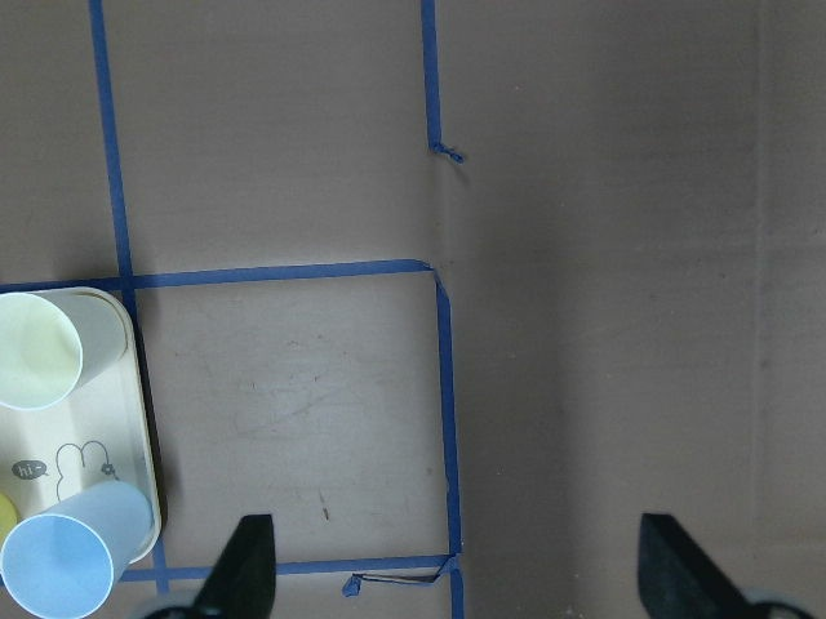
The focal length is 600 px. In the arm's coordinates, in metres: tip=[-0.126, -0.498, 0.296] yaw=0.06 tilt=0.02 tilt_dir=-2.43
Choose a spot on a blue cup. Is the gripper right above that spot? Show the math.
Blue cup: at (65, 557)
Going straight down, the gripper lands at: (438, 341)
Offset right in the picture ≈ -0.277 m
Offset up in the picture ≈ -0.152 m
Picture right, in the arm's axes = (cos(yaw), sin(yaw)) = (cos(0.06), sin(0.06)) = (0.998, 0.060)
Picture up, in the arm's axes = (-sin(yaw), cos(yaw)) = (-0.060, 0.998)
Move = offset right · picture right + offset up · picture up = -0.277 · (0.998, 0.060) + (-0.152) · (-0.060, 0.998) = (-0.267, -0.168) m
New position = tip + move = (-0.126, -0.498) + (-0.267, -0.168) = (-0.393, -0.666) m
Distance to move = √((-0.267)² + (-0.168)²) = 0.315 m
Lined up (within 0.02 m)? 0.315 ≥ 0.02, so no
